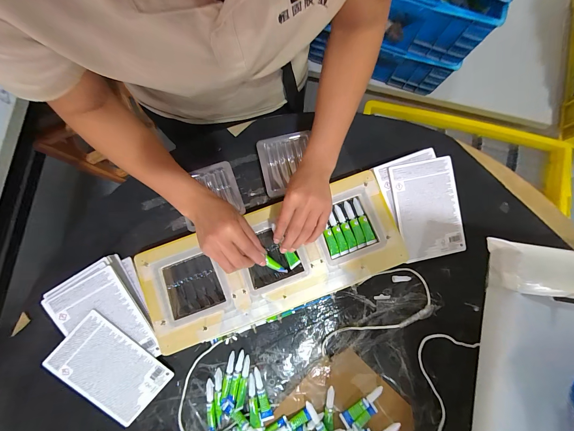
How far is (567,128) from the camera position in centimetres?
69.7

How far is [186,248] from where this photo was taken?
17.22 inches

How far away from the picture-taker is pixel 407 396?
43.4 centimetres

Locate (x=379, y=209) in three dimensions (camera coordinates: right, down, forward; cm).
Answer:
(15.8, -1.0, 44.4)

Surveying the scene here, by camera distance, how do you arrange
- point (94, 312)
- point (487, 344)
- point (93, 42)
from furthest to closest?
point (94, 312) > point (487, 344) > point (93, 42)

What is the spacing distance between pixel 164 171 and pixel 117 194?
0.544ft

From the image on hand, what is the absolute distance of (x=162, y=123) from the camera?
0.51m

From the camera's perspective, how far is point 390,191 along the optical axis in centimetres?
45.1

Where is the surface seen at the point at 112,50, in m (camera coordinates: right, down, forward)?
(-0.158, -0.150, 0.237)

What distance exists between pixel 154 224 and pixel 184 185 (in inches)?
5.53

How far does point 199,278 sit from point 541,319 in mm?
455

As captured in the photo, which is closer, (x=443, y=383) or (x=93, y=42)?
(x=93, y=42)

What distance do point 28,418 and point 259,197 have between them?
0.51 m

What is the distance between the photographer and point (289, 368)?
441mm

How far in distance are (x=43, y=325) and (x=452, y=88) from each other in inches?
42.27

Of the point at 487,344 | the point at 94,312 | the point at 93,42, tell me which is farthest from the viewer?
the point at 94,312

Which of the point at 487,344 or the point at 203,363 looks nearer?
the point at 487,344

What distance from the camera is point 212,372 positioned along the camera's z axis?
0.44 metres

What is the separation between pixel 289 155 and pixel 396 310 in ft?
1.09

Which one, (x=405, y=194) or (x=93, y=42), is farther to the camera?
(x=405, y=194)

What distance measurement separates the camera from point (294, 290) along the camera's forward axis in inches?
16.81

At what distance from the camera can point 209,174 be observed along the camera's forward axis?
47.8 cm

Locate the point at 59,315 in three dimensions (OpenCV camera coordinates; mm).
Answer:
(-362, 159, 415)
